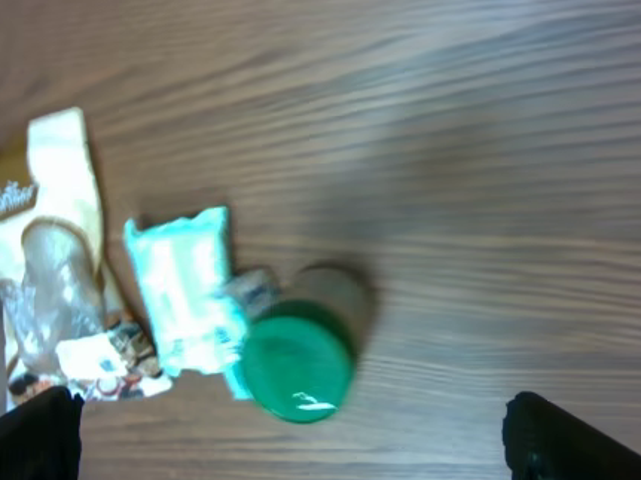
left or right to line up w/ the snack bag at [20, 190]?
Confirmed: left.

I need the distance from the fingertips to the green-lidded jar at [298, 358]. In cm, please. Roughly is fine.
Distance is 16 centimeters.

How far forward along the gripper's pointing direction does the snack bag at [20, 190] sit relative to the gripper's fingertips? In cm, please. Roughly is fine.
Around 27 centimeters to go.

